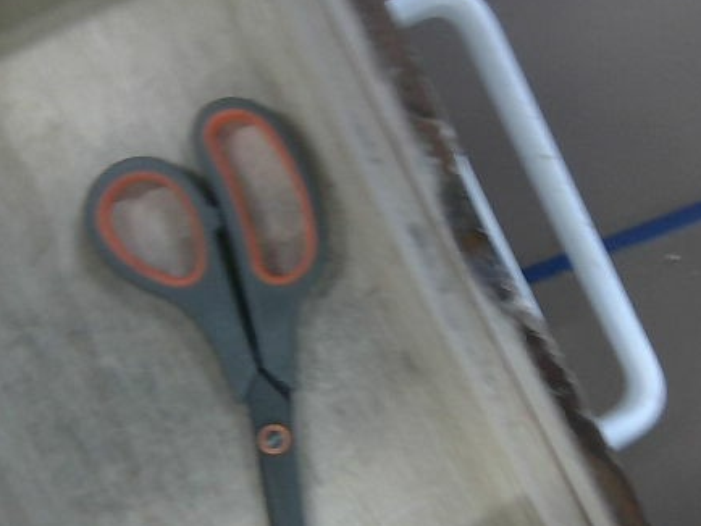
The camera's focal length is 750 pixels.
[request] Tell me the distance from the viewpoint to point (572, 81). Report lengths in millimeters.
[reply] 377 millimeters
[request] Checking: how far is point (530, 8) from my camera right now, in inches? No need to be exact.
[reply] 15 inches
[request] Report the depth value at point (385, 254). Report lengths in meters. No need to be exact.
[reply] 0.28 meters
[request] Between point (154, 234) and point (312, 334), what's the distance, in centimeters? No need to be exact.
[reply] 7 centimeters
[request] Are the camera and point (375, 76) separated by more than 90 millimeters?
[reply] Yes
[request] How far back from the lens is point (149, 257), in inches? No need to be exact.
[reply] 11 inches
